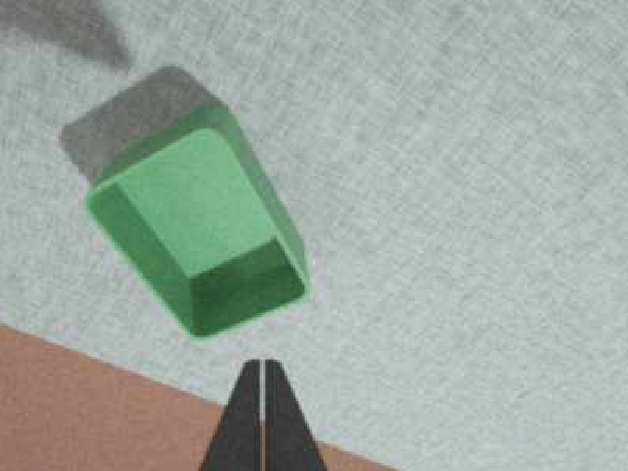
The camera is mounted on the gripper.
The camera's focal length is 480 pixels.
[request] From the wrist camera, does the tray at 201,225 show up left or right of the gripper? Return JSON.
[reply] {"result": "left"}
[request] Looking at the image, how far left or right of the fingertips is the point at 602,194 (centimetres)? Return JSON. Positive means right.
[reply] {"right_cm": 20.0}
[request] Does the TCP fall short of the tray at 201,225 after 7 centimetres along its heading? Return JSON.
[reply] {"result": true}
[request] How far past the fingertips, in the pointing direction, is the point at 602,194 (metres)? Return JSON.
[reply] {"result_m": 0.149}
